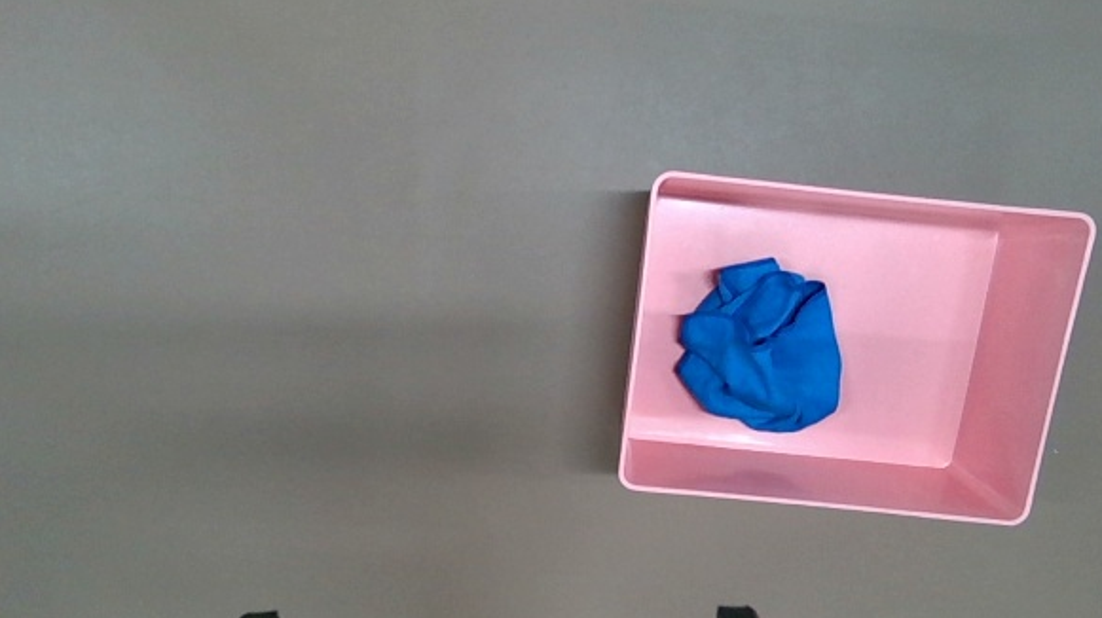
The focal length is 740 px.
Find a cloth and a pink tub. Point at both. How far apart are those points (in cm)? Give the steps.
Cloth: at (761, 363), depth ≈ 61.6 cm
Pink tub: at (955, 294), depth ≈ 63.0 cm
Difference in the image plane ≈ 18.2 cm
Depth difference = 63.0 − 61.6 = 1.4 cm
Straight-line distance = √(difference in the image plane² + depth difference²) = √(18.2² + 1.4²) = 18.3 cm
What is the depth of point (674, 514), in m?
0.680
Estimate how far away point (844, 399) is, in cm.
65.3
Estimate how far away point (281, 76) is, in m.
0.612
